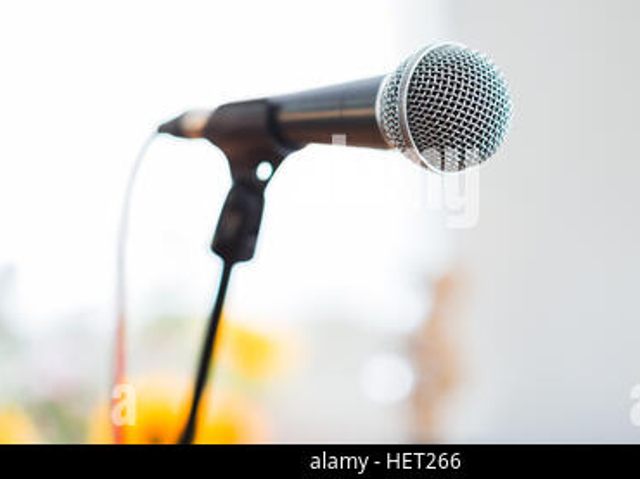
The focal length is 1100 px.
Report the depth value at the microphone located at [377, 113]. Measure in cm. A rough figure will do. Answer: 44 centimeters.
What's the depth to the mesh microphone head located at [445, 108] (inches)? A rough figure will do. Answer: 17 inches.
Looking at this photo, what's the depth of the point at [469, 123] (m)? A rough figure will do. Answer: 0.43 meters.
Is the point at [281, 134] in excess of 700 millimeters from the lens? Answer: No.
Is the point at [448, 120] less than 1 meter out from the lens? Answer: Yes.
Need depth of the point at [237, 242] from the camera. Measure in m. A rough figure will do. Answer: 0.49 meters.
